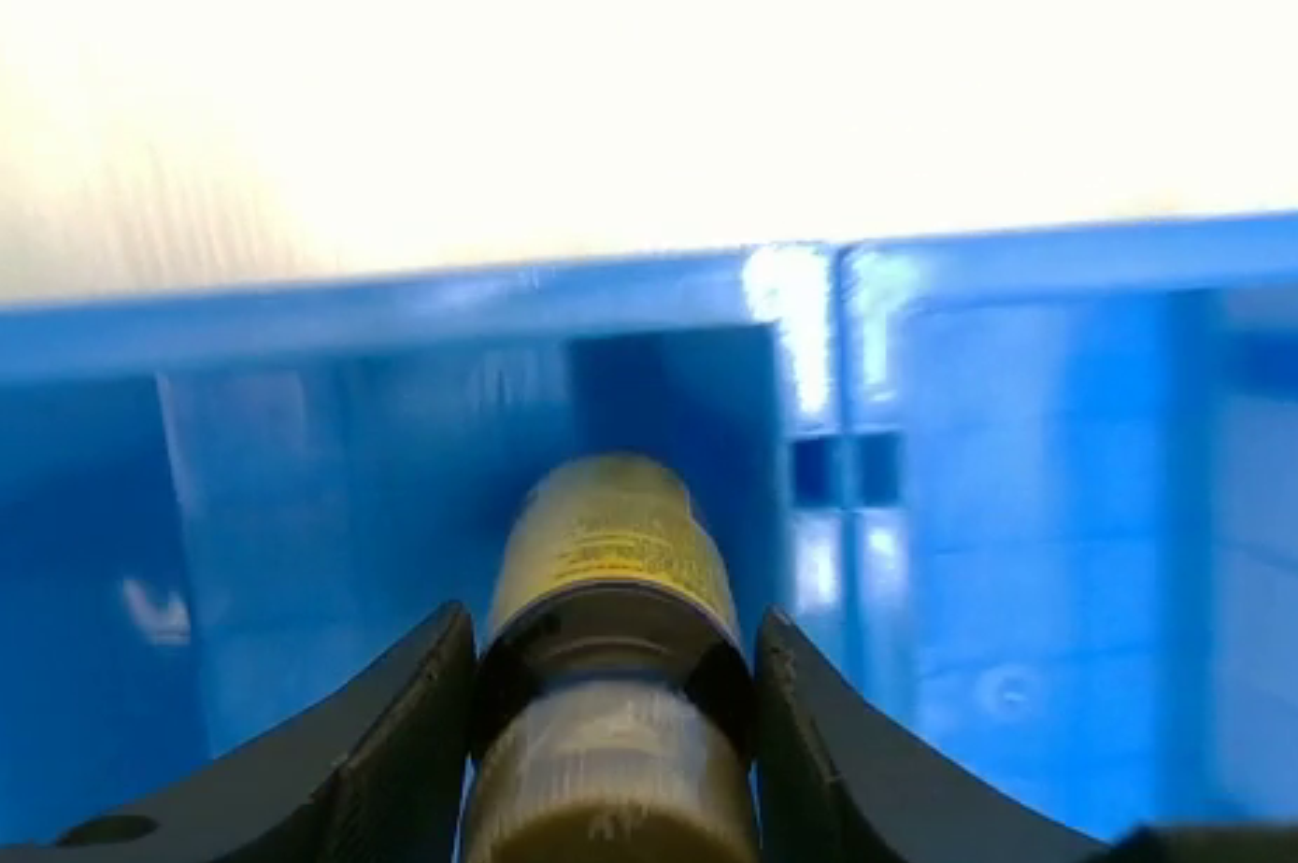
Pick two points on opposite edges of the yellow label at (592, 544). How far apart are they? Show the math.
Actual size ≈ 3.3 cm
Edge pixels: (507, 542), (715, 547)
Size in the image = √((715 - 507)² + (547 - 542)²) = 208 px
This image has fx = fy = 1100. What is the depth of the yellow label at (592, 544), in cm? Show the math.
Distance = focal length · actual size / size in the image = 1100 · 3.3 / 208 = 17.5 cm
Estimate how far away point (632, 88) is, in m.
0.266
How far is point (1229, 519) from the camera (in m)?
0.295
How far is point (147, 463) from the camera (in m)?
0.254
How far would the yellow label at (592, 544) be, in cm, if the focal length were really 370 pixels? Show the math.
Distance = focal length · actual size / size in the image = 370 · 3.3 / 208 = 5.9 cm
